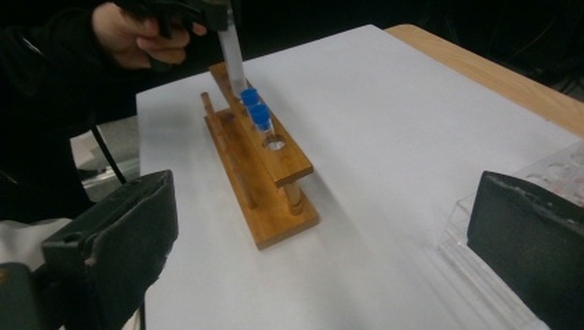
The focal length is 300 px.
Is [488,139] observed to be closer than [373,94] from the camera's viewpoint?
Yes

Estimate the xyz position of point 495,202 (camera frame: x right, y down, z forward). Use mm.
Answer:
(53, 10, 77)

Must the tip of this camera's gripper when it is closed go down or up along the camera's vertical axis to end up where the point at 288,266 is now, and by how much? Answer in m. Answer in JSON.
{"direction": "down", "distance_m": 0.087}

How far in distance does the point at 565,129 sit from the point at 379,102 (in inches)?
8.74

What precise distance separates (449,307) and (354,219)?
11.0cm

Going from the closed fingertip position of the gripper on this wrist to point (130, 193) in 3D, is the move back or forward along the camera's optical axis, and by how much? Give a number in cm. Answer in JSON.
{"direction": "back", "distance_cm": 3.9}

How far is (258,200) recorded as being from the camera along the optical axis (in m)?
0.322

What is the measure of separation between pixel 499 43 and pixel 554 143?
127.4 centimetres

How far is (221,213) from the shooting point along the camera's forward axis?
33.6cm

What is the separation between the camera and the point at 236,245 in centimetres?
30.4

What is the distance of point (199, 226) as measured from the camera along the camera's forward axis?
32.7cm

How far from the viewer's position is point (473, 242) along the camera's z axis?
8.6 centimetres

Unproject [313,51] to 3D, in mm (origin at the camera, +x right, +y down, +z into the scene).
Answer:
(44, -224, 585)

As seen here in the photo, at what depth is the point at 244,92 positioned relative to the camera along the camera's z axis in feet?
0.908

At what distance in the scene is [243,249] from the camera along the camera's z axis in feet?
0.982

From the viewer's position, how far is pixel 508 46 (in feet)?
4.301

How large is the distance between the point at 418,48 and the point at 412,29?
97mm

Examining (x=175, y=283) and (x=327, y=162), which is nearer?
(x=175, y=283)

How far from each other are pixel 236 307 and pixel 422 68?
0.456 meters

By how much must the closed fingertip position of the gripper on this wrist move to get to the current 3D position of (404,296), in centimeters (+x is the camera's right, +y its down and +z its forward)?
(8.6, 10.1, 13.6)

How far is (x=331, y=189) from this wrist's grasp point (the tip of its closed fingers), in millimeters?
231

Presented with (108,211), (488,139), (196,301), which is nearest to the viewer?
(108,211)

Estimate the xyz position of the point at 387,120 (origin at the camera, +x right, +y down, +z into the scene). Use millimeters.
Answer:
(134, -63, 412)

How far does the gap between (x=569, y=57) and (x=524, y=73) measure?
0.158 m

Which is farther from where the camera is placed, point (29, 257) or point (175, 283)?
point (29, 257)

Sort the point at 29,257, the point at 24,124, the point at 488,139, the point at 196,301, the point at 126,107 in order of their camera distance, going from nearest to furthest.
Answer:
the point at 196,301, the point at 29,257, the point at 488,139, the point at 24,124, the point at 126,107

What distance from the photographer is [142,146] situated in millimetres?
443
